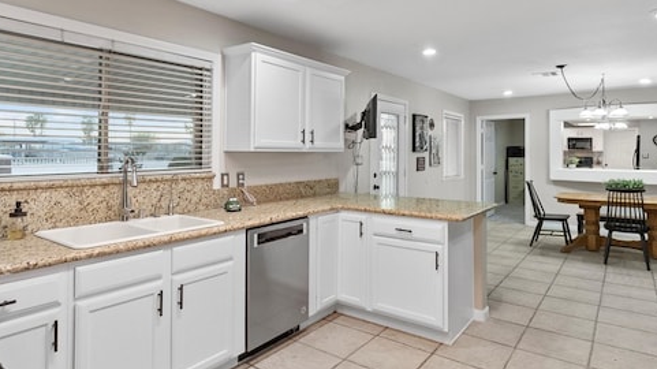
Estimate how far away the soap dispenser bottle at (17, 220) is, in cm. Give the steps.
Opposite edges: (17, 200), (16, 239)
Real size ≈ 19.4 cm
Size in the image = √((17 - 16)² + (239 - 200)²) = 39 px
Focal length ≈ 420 px
Depth = focal length × real size / size in the image = 420 × 19.4 / 39 = 208.9 cm
